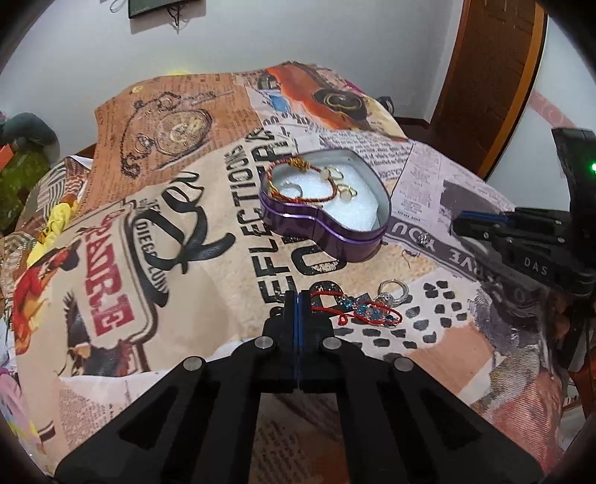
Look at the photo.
Between pixel x=396, y=185 and pixel x=269, y=336, which is further from where the shot was taken?
[A] pixel x=396, y=185 [B] pixel x=269, y=336
=> A
Between pixel x=204, y=92 and pixel x=318, y=255, which is further from where the shot was taken?
[A] pixel x=318, y=255 [B] pixel x=204, y=92
=> B
Between pixel x=300, y=401 and pixel x=180, y=75, which is further from where the shot was taken?
[A] pixel x=300, y=401 [B] pixel x=180, y=75
=> B
How far from the camera would you say pixel x=149, y=303 is?
[A] 505 millimetres [B] 147 millimetres [C] 80 millimetres [D] 273 millimetres
=> B
How far from pixel x=300, y=401 is pixel x=396, y=185?
[A] 219 millimetres [B] 114 millimetres [C] 59 millimetres [D] 31 millimetres
=> A
